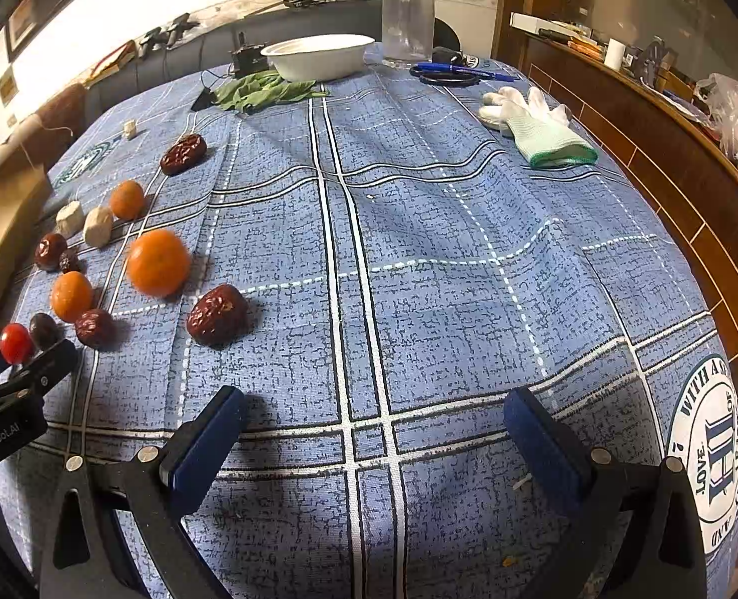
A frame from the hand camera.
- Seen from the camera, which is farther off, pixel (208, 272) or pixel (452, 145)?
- Pixel (452, 145).
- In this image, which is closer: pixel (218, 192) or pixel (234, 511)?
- Pixel (234, 511).
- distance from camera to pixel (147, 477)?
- Around 51 millimetres.
